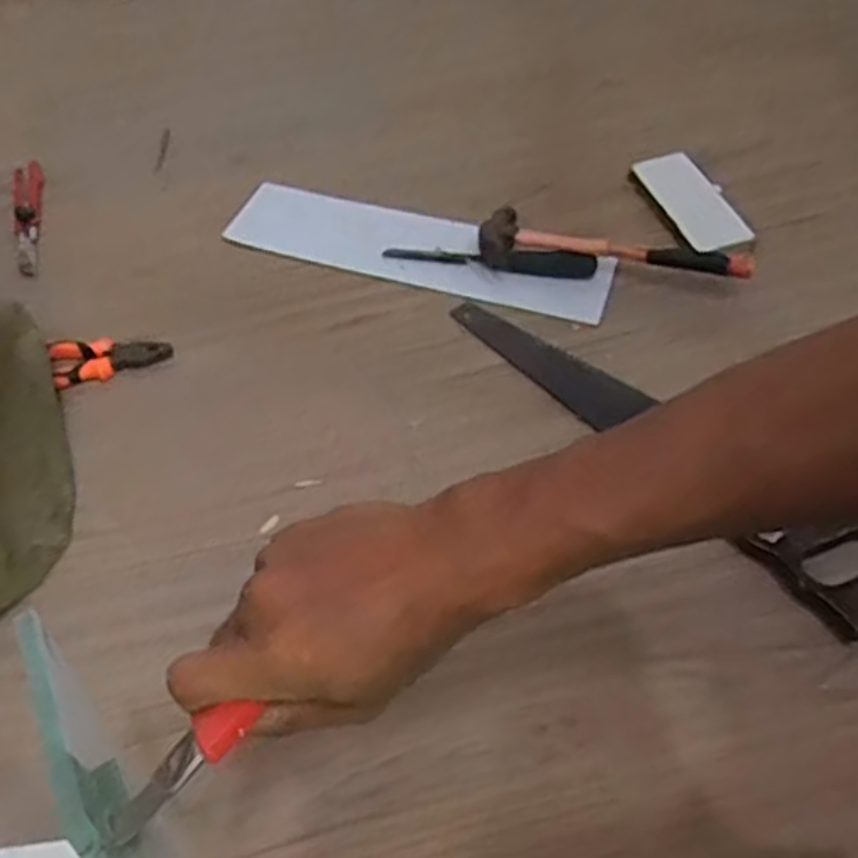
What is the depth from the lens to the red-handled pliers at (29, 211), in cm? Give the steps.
Opposite edges: (28, 161), (28, 277)
Real size across the view: about 13.4 cm
Size in pixels = 277 - 161 = 116 px
Focal length: about 860 px
Distance from the camera = focal length * real size / size in pixels = 860 * 13.4 / 116 = 99.3 cm
